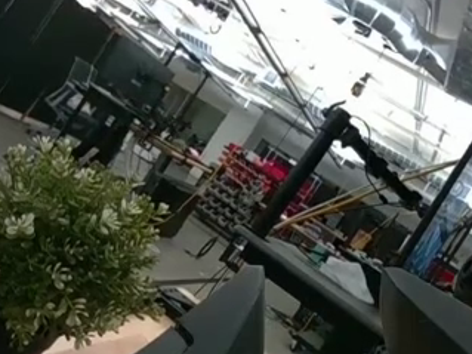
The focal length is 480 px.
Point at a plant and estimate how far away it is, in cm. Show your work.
Position in the image: (37, 233)
Edges: (1, 319), (93, 167)
Span in pixels = sqrt((93 - 1)^2 + (319 - 167)^2) = 178 px
True span: about 13.6 cm
Distance from the camera = focal length * true span / span in pixels = 480 * 13.6 / 178 = 36.7 cm
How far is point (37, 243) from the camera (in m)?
0.348
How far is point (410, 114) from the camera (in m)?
4.593
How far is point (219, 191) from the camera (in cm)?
435.9
